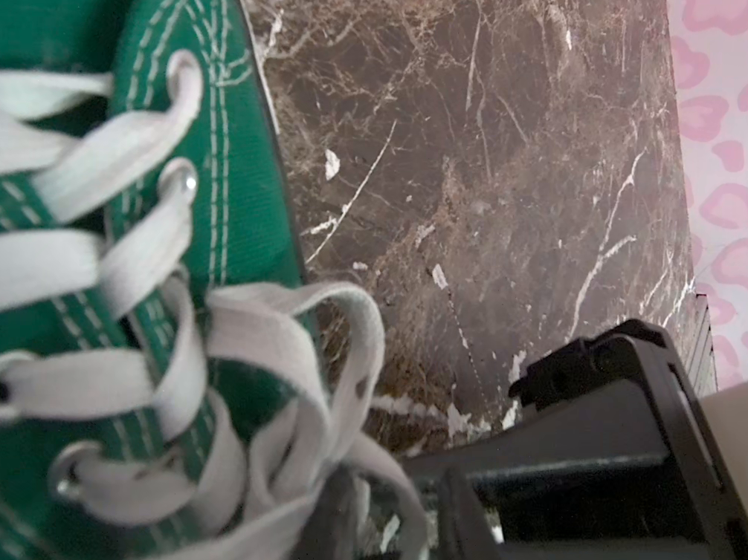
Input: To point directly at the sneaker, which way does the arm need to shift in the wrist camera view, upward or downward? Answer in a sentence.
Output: It has to go up to point at the sneaker.
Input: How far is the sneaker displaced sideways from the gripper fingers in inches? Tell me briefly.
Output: About 1.9 in left.
